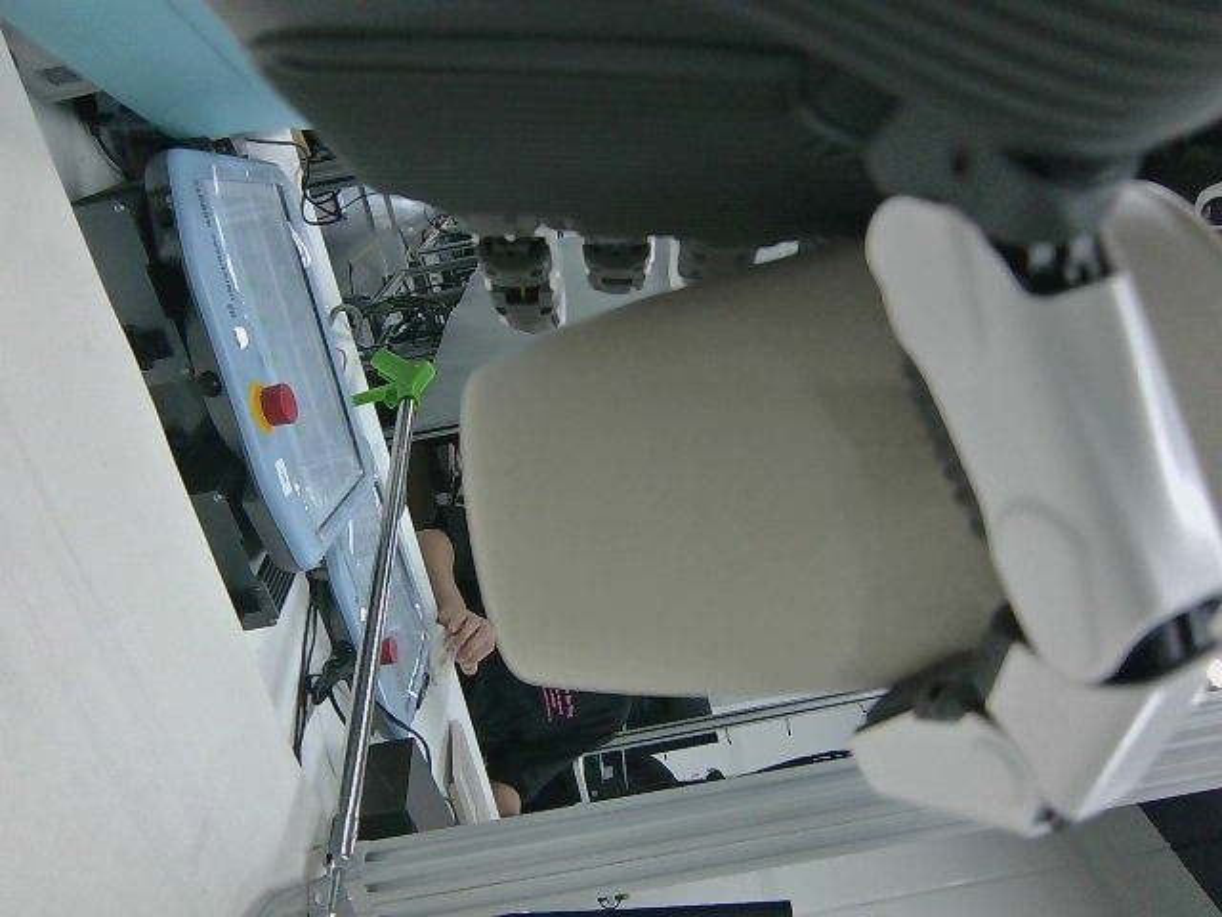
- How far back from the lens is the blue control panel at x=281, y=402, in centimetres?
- 64.7cm.
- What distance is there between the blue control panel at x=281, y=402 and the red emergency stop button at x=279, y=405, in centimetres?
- 0.4cm.
